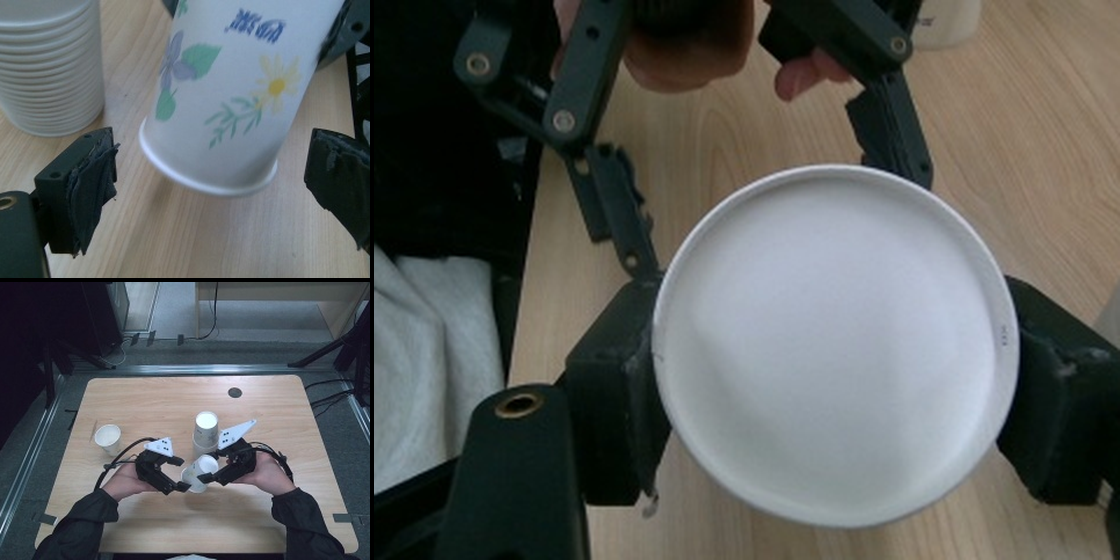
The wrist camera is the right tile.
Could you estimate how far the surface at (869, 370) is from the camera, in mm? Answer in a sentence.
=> The depth of the surface at (869, 370) is 77 millimeters.
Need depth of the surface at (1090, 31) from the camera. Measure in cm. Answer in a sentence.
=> Measured from the camera, the surface at (1090, 31) is 29.1 centimeters away.
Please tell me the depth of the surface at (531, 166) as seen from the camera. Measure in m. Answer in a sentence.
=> In camera coordinates, the surface at (531, 166) has a depth of 0.397 meters.
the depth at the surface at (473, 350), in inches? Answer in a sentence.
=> The camera sees the surface at (473, 350) at a depth of 11.4 inches.
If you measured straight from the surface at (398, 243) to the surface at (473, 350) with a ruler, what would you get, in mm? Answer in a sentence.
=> As the crow flies, the surface at (398, 243) to the surface at (473, 350) is 108 millimeters.
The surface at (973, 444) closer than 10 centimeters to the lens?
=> yes
